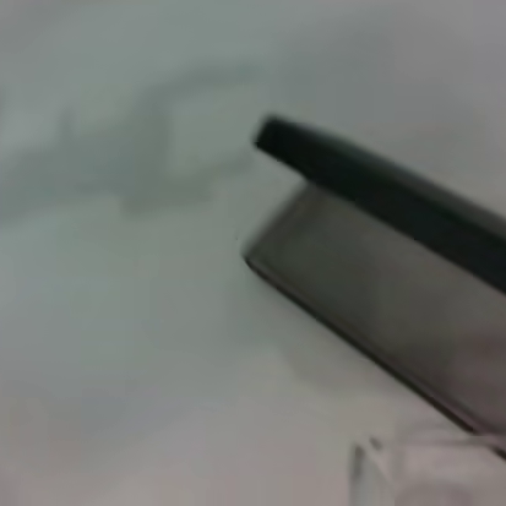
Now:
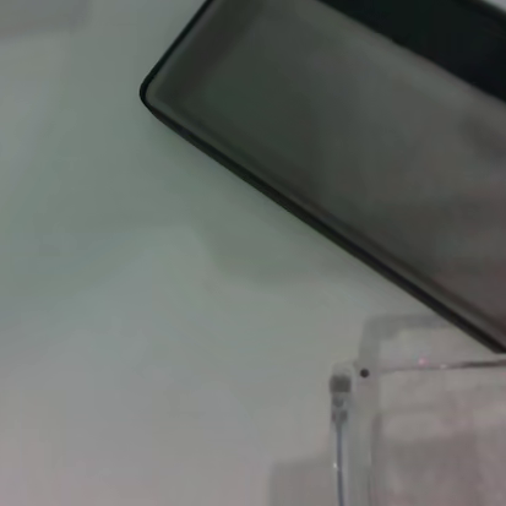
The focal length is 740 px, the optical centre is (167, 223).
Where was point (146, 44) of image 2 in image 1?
[251, 224]
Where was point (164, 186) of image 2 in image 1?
[258, 321]
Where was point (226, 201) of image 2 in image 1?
[301, 333]
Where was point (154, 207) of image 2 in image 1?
[251, 335]
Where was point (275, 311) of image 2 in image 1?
[332, 412]
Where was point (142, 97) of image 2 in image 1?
[245, 258]
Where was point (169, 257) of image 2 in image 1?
[259, 371]
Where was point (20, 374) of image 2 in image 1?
[150, 451]
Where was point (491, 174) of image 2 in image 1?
[488, 320]
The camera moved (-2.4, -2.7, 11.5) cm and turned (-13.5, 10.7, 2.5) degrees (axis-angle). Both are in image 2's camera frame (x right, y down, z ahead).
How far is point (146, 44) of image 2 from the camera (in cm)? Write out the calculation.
In image 1: (251, 224)
Lens distortion: small
With the camera's turn undone = (251, 224) rotated by (13.5, -10.7, -2.5) degrees = (108, 46)
Parallax in x = 108 − 146 = -38 px
Pixels from centre = 108 − 167 = -59 px
Depth = (focal length × move right − pixels from centre × move ahead) ÷ parallax = (740 × (-2.4) − (-59) × 11.5) ÷ (-38) = (-1776 − (-678.5)) ÷ (-38) = -1097.5 ÷ (-38) = 28.9 cm
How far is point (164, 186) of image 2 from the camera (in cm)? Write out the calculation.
In image 1: (258, 321)
Lens distortion: small
With the camera's turn undone = (258, 321) rotated by (13.5, -10.7, -2.5) degrees = (119, 144)
Parallax in x = 119 − 164 = -45 px
Pixels from centre = 119 − 167 = -48 px
Depth = (focal length × move right − pixels from centre × move ahead) ÷ parallax = (740 × (-2.4) − (-48) × 11.5) ÷ (-45) = (-1776 − (-552)) ÷ (-45) = -1224 ÷ (-45) = 27.2 cm
